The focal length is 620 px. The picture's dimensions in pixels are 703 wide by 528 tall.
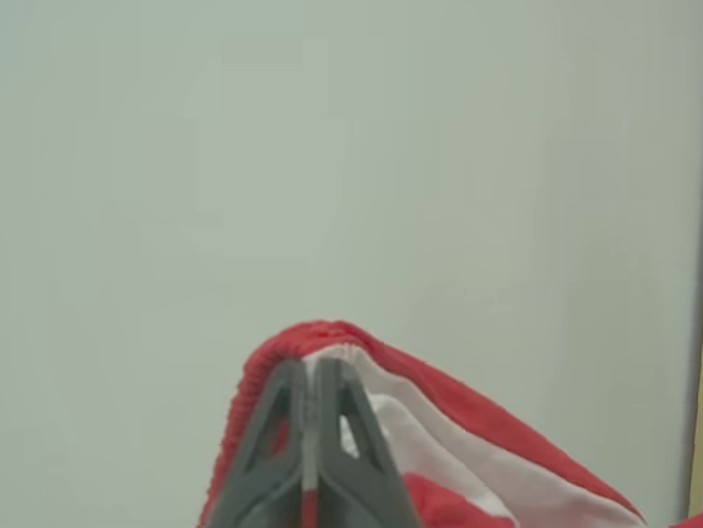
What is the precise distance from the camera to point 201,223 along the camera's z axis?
1.398 ft

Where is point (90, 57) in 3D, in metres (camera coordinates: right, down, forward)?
(-0.160, -0.126, 0.389)

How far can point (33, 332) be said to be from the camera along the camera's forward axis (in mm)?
364

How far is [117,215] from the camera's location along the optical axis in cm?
39.4

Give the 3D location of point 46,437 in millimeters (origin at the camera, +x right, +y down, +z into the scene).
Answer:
(-192, 108, 365)

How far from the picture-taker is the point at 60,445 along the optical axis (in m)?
0.369

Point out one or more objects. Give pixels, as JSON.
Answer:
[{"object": "white band", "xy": [571, 522]}]

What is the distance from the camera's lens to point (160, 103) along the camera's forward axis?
1.355 feet

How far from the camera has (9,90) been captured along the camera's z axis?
0.362 metres

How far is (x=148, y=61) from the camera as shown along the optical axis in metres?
0.409

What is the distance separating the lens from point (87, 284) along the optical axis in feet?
1.254
